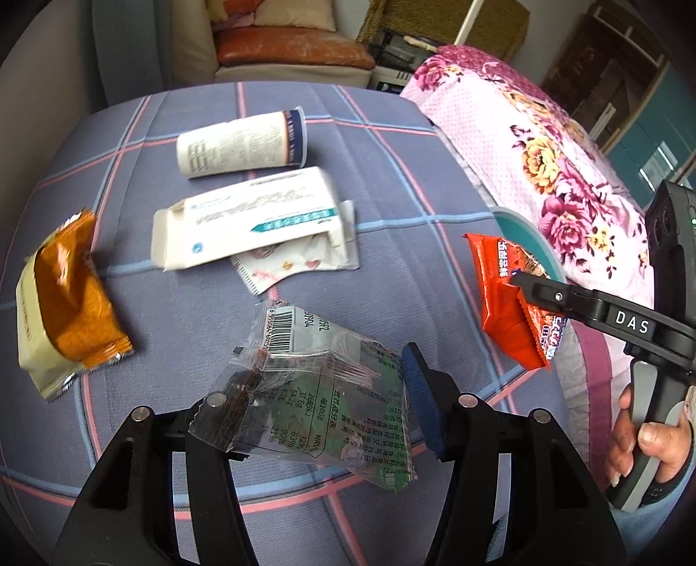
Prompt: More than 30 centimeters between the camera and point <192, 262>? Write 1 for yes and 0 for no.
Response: 0

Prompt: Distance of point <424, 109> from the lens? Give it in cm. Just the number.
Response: 58.8

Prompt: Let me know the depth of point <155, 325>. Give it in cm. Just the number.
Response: 14.3

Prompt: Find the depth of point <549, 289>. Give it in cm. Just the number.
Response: 12.4

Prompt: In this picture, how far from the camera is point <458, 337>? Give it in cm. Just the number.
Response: 19.1

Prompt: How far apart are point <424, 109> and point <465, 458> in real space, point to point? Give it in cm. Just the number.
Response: 77.0

